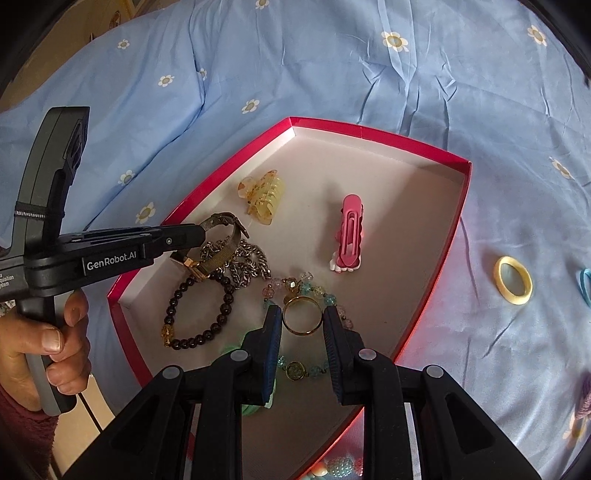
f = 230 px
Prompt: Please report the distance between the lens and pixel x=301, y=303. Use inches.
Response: Close to 5.6 in.

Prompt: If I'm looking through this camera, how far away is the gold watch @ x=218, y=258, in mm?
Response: Estimated at 165 mm.

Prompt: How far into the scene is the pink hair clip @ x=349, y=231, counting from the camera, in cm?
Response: Approximately 15.5 cm.

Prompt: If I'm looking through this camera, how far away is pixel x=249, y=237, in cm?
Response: 18.4 cm or so.

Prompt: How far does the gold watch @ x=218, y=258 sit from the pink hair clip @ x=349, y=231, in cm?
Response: Estimated: 9.9 cm.

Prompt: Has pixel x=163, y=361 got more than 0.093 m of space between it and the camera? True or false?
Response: true

